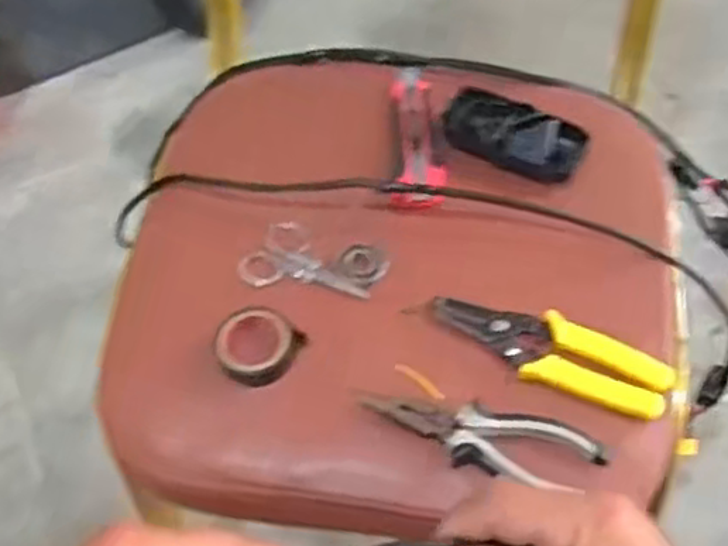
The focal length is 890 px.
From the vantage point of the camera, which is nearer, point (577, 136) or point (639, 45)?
point (577, 136)

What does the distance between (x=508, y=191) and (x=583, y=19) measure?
809mm

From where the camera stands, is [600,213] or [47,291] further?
[47,291]

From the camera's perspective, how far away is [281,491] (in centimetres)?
56.6

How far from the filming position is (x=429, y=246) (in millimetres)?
634

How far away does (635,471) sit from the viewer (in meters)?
0.538

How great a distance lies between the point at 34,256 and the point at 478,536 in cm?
92.1

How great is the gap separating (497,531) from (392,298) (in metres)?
0.274

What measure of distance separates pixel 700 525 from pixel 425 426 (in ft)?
2.078

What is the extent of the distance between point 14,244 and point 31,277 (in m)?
0.068

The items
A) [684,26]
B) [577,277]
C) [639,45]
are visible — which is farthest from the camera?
[684,26]

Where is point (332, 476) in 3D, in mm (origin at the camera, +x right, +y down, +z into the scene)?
(-20, 131, 570)

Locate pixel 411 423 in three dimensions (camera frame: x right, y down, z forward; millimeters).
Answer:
(29, 92, 535)

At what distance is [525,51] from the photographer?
4.566 ft

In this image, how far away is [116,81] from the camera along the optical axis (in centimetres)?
131.4

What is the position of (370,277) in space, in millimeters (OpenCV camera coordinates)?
(5, 3, 608)

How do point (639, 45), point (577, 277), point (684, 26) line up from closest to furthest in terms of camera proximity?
point (577, 277), point (639, 45), point (684, 26)

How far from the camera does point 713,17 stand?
1.285 meters

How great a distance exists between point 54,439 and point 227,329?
20.67 inches

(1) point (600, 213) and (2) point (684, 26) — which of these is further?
(2) point (684, 26)

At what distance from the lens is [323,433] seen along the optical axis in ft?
1.890

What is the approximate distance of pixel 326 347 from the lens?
1.934ft

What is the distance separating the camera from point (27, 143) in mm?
1299
